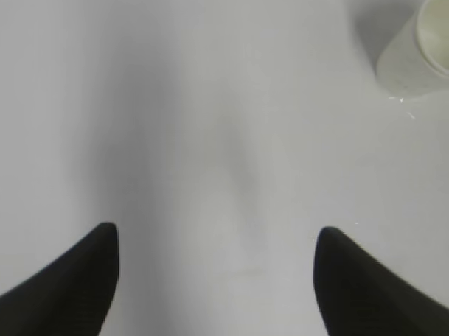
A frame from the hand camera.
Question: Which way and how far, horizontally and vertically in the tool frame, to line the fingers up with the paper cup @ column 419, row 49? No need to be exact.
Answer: right by 14 cm and up by 5 cm

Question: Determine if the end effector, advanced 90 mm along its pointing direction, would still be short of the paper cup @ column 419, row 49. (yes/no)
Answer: yes

